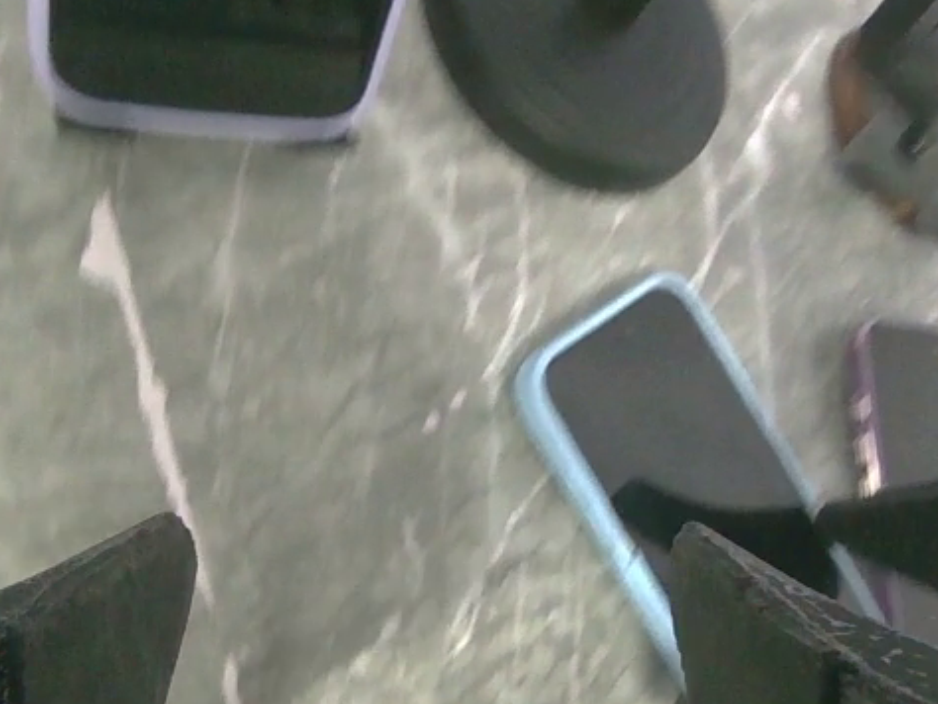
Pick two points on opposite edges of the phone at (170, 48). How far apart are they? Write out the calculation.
True size ~ 7.6 cm
Edge pixels: (30, 48), (388, 48)
Apparent size = 388 - 30 = 358 px
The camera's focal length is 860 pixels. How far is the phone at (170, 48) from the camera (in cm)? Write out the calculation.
Depth = focal length * true size / apparent size = 860 * 7.6 / 358 = 18.3 cm
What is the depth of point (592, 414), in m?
0.243
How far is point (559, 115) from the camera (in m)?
0.255
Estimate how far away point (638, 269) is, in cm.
27.8
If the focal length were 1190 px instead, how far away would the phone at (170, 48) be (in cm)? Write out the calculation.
Depth = focal length * true size / apparent size = 1190 * 7.6 / 358 = 25.3 cm
